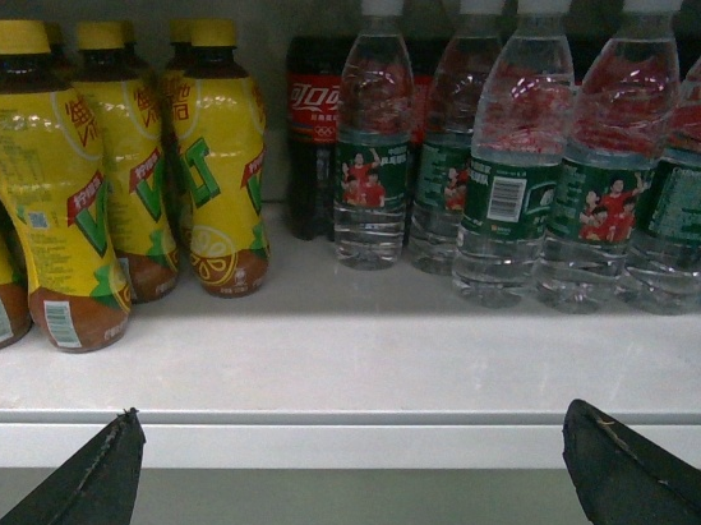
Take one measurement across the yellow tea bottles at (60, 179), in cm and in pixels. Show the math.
True size ~ 6.3 cm
Endpoints: (0, 198), (103, 167)
Apparent size = sqrt((103 - 0)**2 + (198 - 167)**2) = 108 px
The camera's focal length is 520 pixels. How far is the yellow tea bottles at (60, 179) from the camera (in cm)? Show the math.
Depth = focal length * true size / apparent size = 520 * 6.3 / 108 = 30.3 cm
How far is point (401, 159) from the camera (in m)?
0.432
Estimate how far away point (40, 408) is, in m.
0.314
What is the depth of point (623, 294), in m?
0.422
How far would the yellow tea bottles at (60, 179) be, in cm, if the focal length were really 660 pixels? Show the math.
Depth = focal length * true size / apparent size = 660 * 6.3 / 108 = 38.5 cm
